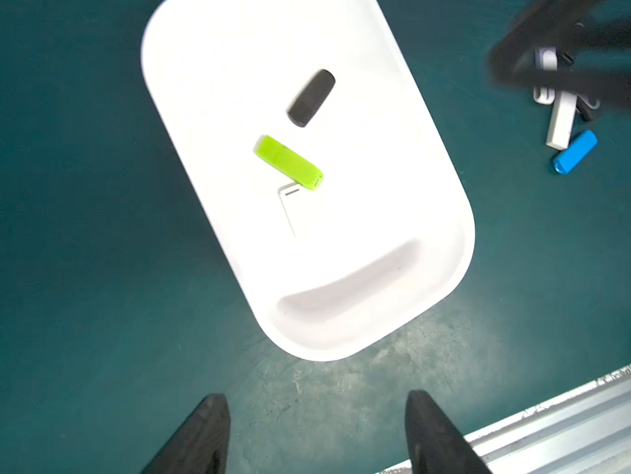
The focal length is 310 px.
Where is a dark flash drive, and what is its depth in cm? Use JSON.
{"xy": [317, 91], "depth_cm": 26.0}
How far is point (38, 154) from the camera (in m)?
0.231
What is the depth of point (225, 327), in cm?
24.3
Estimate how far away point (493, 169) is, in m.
0.294
